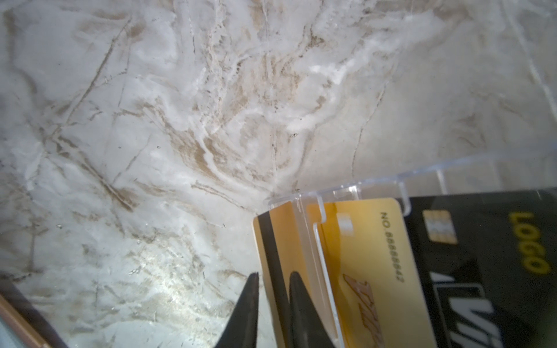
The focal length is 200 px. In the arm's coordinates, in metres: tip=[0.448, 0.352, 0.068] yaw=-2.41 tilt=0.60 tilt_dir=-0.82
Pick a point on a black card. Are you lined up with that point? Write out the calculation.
Black card: at (482, 255)
Spot straight below the gripper: (276, 284)
Gap right in the picture ~ 0.064 m
Gap up in the picture ~ 0.022 m
Picture right, in the arm's axes = (cos(yaw), sin(yaw)) = (cos(-2.41), sin(-2.41)) = (-0.744, -0.668)
Picture up, in the arm's axes = (-sin(yaw), cos(yaw)) = (0.668, -0.744)
Move = gap right * picture right + gap up * picture up = 0.064 * (-0.744, -0.668) + 0.022 * (0.668, -0.744) = (-0.033, -0.059) m
Target = tip + move = (0.448, 0.352) + (-0.033, -0.059) = (0.415, 0.293) m
Length of the move = sqrt((-0.033)**2 + (-0.059)**2) = 0.068 m
Lined up (within 0.02 m)? 0.068 >= 0.02, so no
